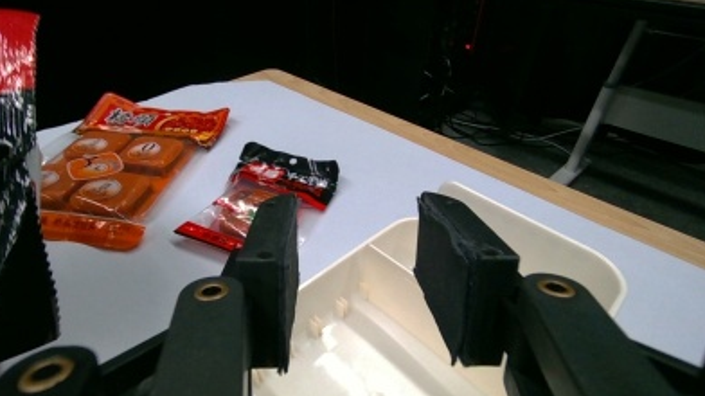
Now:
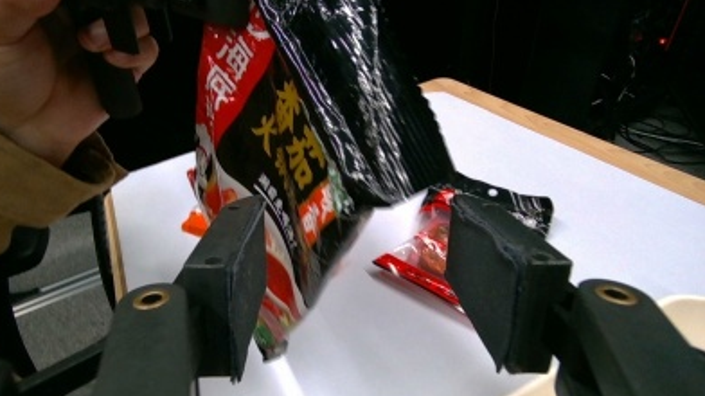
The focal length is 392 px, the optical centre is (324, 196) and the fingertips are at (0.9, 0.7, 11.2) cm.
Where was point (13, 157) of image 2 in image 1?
out of view
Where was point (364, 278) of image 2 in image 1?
[167, 248]
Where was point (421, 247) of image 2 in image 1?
[220, 212]
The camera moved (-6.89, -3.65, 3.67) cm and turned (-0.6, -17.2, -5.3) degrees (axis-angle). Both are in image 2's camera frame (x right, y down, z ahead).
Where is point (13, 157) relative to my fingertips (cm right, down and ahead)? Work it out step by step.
Match in image 1: out of view, so can't triangulate
Depth ≈ 24.9 cm
Right of the camera ≈ -20.0 cm
Down from the camera ≈ -2.5 cm
Offset = (right, down, depth) - fingertips = (-20.0, -2.5, 24.9) - (0.9, 0.7, 11.2) = (-20.9, -3.2, 13.7) cm
Is that point where the fingertips would close? no
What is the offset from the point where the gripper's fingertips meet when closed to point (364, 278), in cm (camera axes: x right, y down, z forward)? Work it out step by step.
Match in image 1: (167, 248)
Lens distortion: small
Without the rotation = (167, 248) rotated by (0.6, 17.2, 5.3) degrees = (289, 232)
Shift in x = 289 - 364 = -75 px
Pixels from centre = 289 - 324 = -35 px
Depth = (focal length × move right - pixels from centre × move ahead) / shift = (392 × (-6.89) - (-35) × 3.67) / (-75) = (-2700.88 - (-128.45)) / (-75) = -2572.43 / (-75) = 34.3 cm
Right of the camera = (x - centre x) × depth / focal length = (364 - 324) × 34.3 / 392 = 3.5 cm
Down from the camera = (y - centre y) × depth / focal length = (278 - 196) × 34.3 / 392 = 7.2 cm
Offset = (right, down, depth) - fingertips = (3.5, 7.2, 34.3) - (0.9, 0.7, 11.2) = (2.6, 6.5, 23.1) cm
Is that point where the fingertips would close? no
